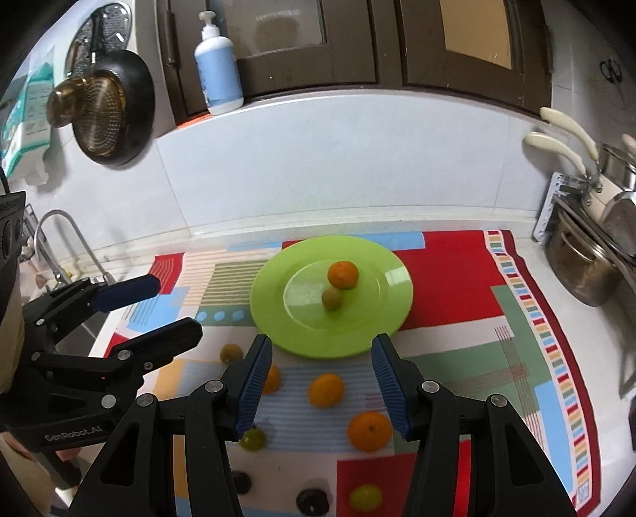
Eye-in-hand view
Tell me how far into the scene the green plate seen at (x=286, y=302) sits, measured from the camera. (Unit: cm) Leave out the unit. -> 33.1
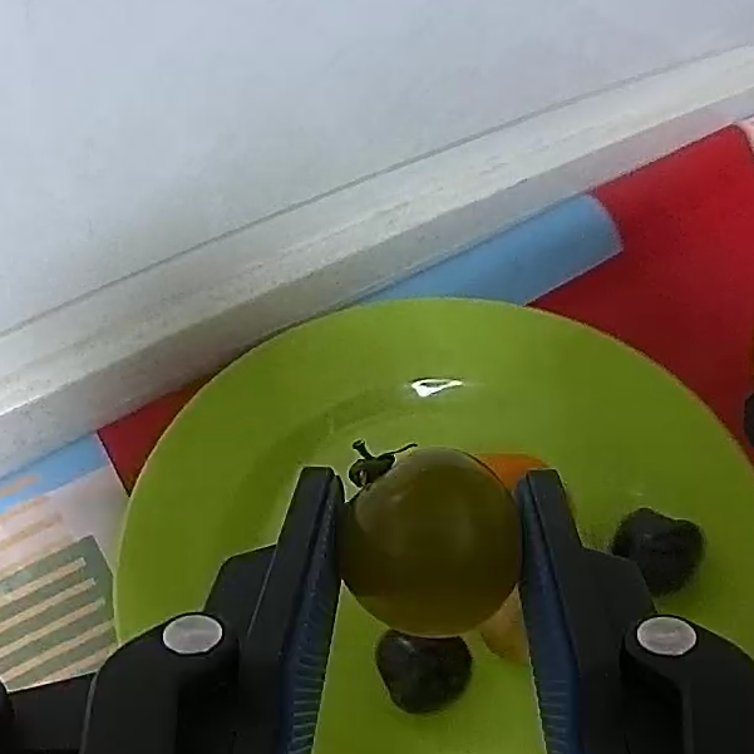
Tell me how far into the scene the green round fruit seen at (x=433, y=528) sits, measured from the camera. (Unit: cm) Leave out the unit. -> 10.3
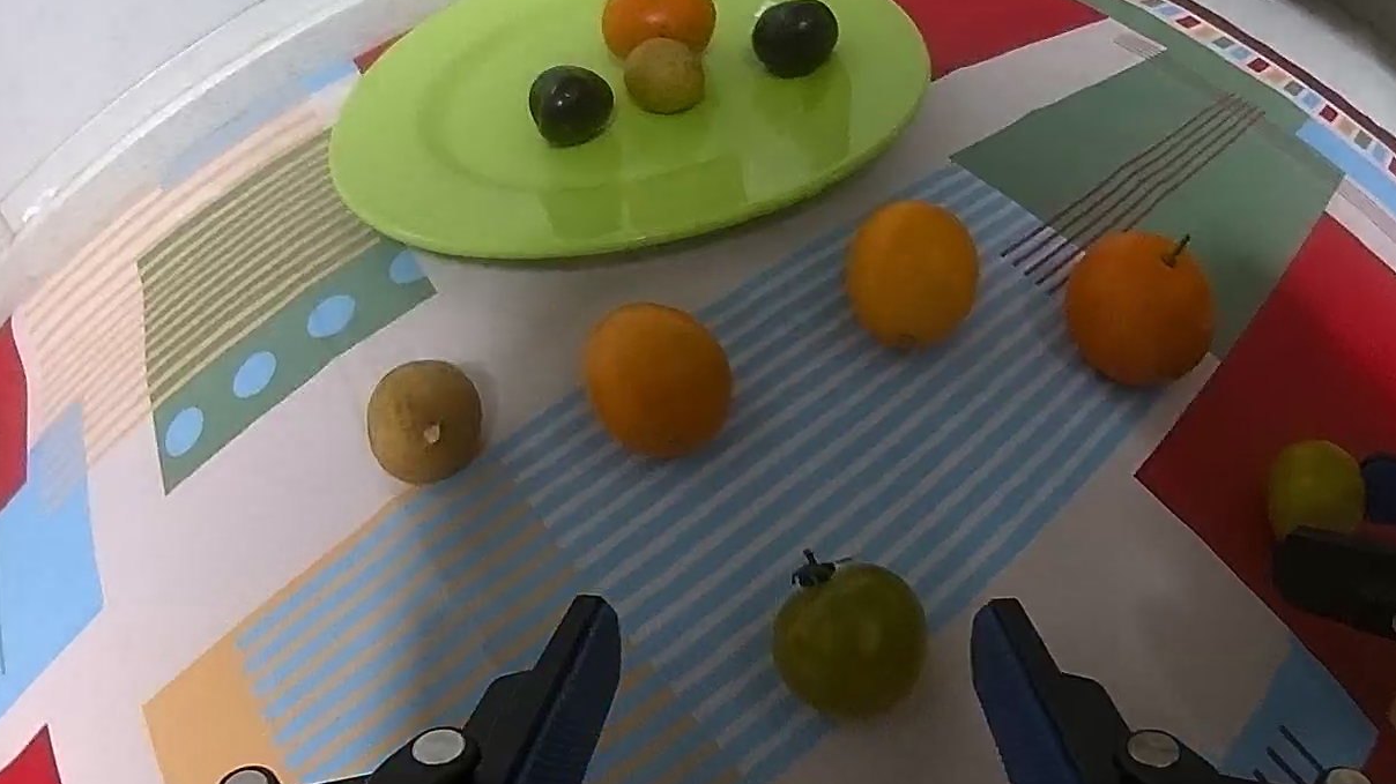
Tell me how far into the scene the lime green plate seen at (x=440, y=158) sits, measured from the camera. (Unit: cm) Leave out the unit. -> 20.4
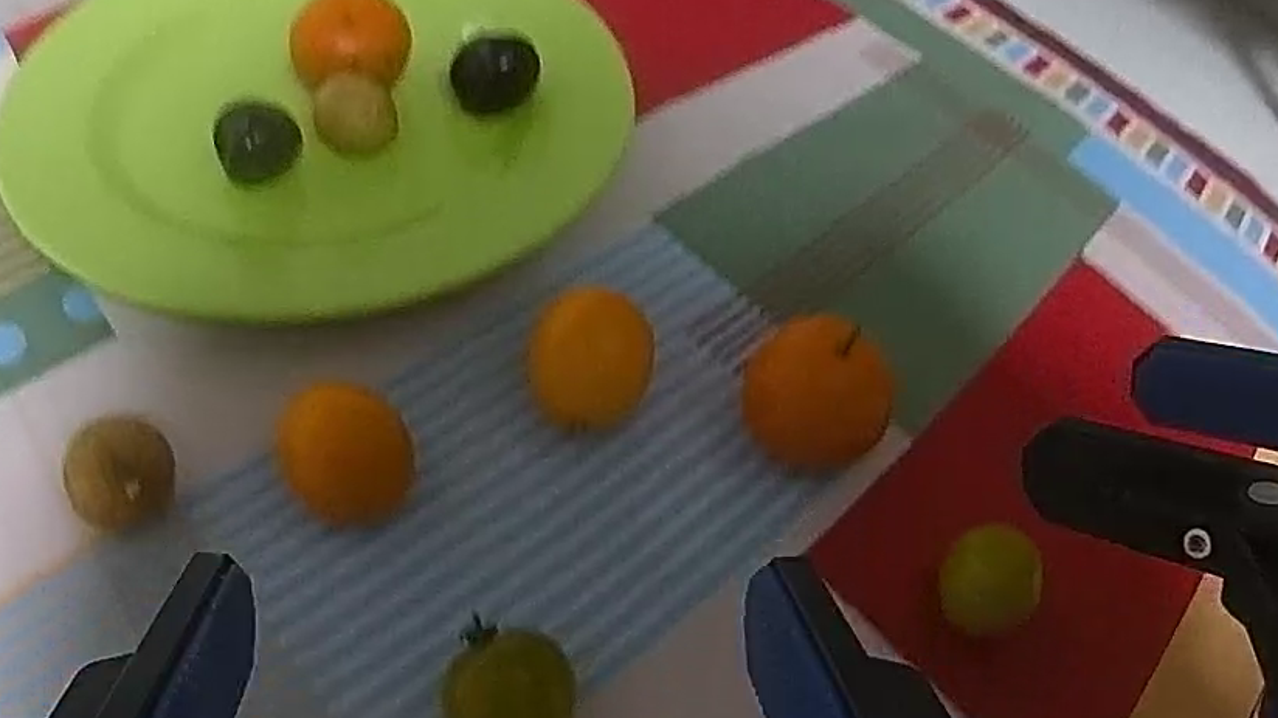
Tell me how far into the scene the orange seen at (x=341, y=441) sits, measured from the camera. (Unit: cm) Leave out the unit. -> 21.2
